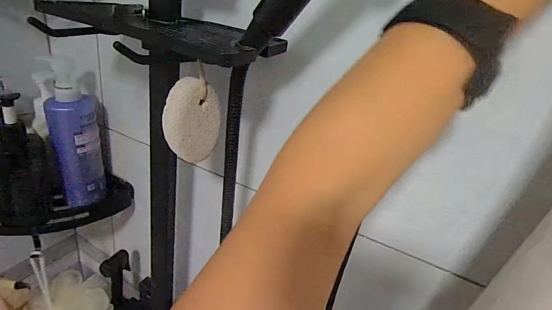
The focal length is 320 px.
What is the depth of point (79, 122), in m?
0.494
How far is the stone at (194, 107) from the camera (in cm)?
31.6
